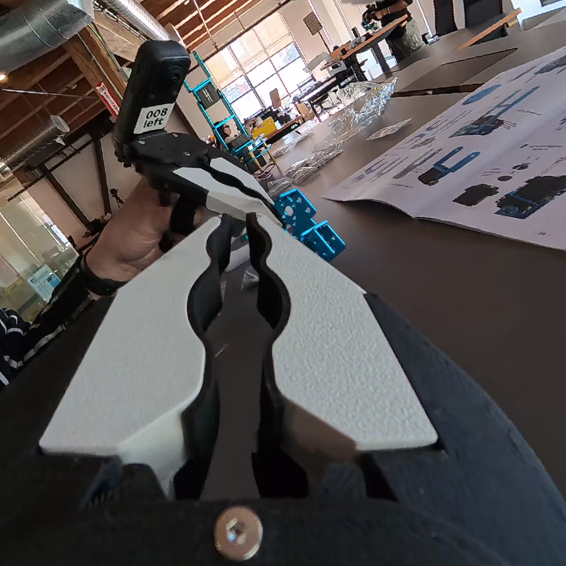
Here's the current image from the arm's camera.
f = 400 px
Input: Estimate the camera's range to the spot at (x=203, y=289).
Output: 3.9 in, roughly.
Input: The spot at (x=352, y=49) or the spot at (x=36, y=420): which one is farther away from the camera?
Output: I think the spot at (x=352, y=49).
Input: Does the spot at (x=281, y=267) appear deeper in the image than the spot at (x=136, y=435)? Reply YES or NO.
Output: YES
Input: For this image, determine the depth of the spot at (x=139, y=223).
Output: Its depth is about 14.4 in.
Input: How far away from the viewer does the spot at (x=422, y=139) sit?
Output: That's 18.6 in.
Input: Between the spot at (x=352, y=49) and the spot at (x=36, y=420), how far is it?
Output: Just about 185.1 in.
